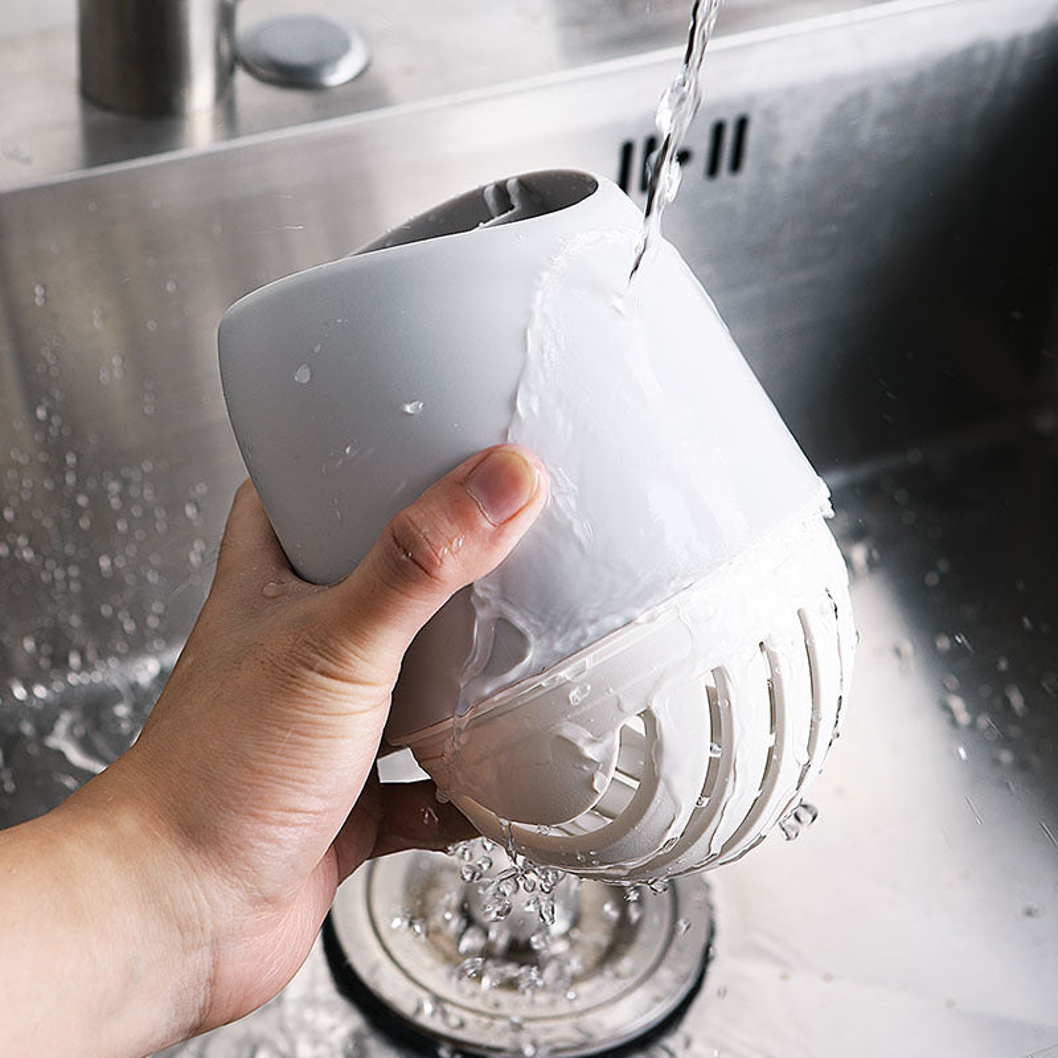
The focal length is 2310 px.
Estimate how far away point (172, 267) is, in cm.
70.2
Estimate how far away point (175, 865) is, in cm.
53.3
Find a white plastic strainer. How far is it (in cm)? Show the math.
Location: (627, 542)
Opposite edges: (389, 236), (759, 839)
Apparent size = √((759 − 389)² + (839 − 236)²) = 707 px
Actual size ≈ 15.0 cm
Distance = focal length × actual size ÷ apparent size = 2310 × 15.0 ÷ 707 = 49.0 cm
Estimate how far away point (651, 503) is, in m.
0.48
